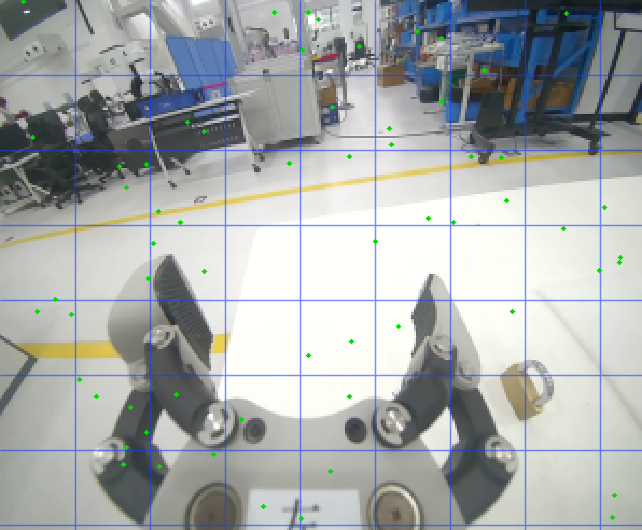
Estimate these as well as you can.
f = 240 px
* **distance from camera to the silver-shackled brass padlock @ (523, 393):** 0.21 m
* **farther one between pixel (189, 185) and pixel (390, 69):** pixel (390, 69)
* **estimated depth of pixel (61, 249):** 2.25 m
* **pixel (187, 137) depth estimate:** 2.82 m
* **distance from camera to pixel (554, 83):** 1.94 m
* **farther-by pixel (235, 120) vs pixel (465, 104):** 0.43 m
